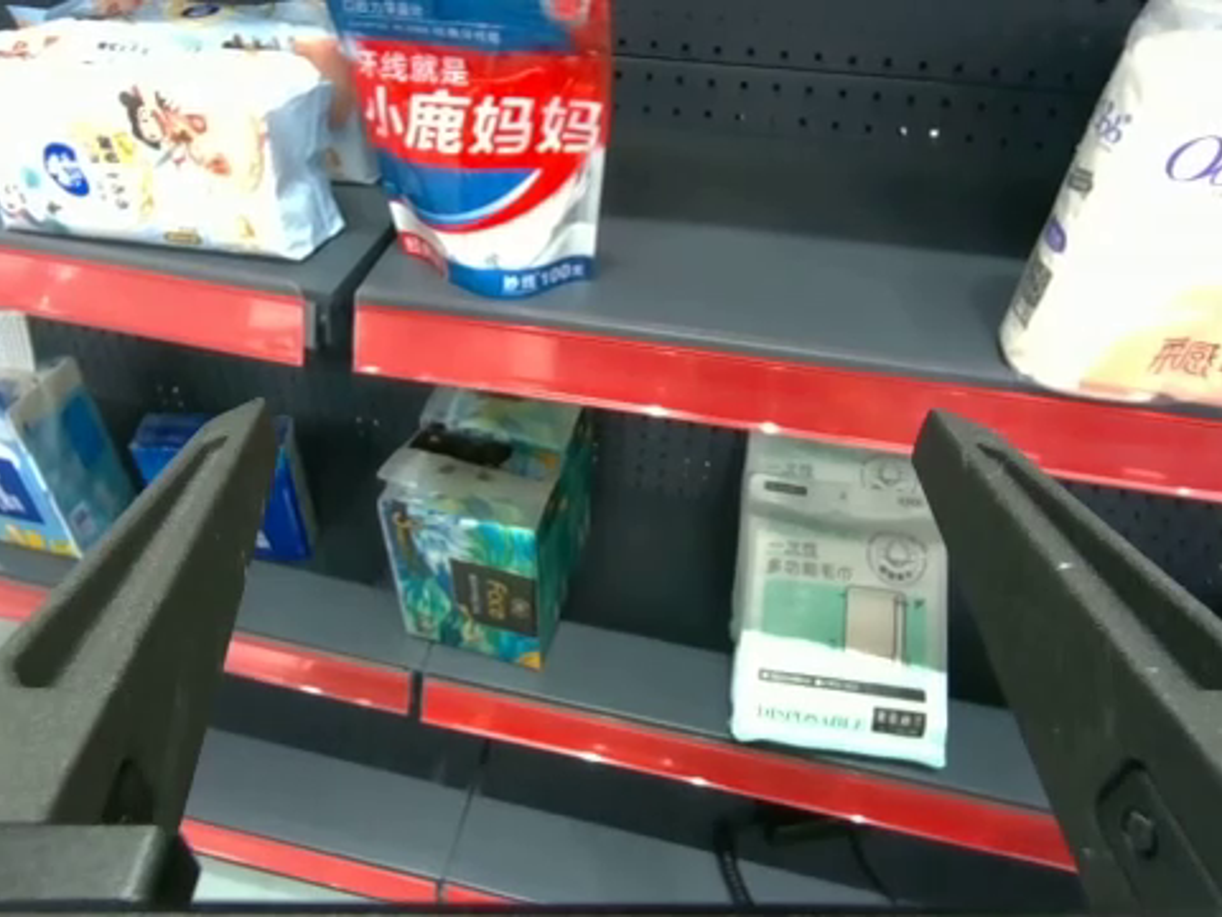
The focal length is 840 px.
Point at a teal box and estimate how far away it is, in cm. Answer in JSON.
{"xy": [6, 421], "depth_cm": 70.9}
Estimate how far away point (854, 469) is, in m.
0.767
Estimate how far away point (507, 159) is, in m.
0.445
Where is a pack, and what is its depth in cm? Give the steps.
Position in the image: (479, 72)
Opposite edges: (378, 149), (604, 149)
Size in the image = 604 − 378 = 226 px
Actual size ≈ 12.5 cm
Distance from the camera = focal length × actual size ÷ size in the image = 840 × 12.5 ÷ 226 = 46.5 cm
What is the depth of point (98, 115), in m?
0.463
